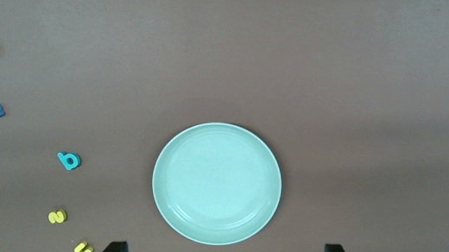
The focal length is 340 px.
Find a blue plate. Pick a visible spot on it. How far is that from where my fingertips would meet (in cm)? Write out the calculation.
Where the fingertips would meet: at (229, 251), depth ≈ 16.4 cm
Blue plate: at (216, 180), depth ≈ 53.5 cm
Forward = object depth − fingertip depth = 53.5 − 16.4 = 37.1 cm
Right of the fingertips ≈ -4.6 cm
Down from the fingertips ≈ 2.2 cm
Straight-line distance = √(forward² + right² + down²) = √(37.1² + (-4.6)² + 2.2²) = 37.4 cm
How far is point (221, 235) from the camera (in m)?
0.539
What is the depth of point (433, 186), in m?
0.537
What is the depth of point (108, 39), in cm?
49.5
